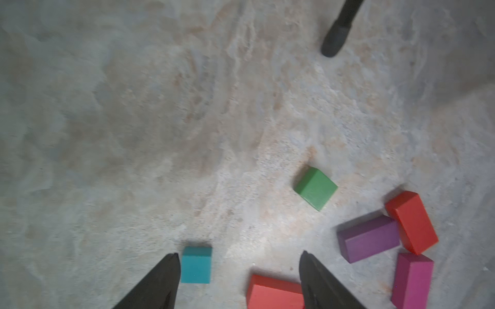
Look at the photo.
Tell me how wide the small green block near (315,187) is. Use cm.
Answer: Maybe 3.2 centimetres.
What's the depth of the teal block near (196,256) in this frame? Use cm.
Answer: The teal block near (196,256) sits about 16.7 centimetres away.
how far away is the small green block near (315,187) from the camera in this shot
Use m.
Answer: Its depth is about 0.169 metres.
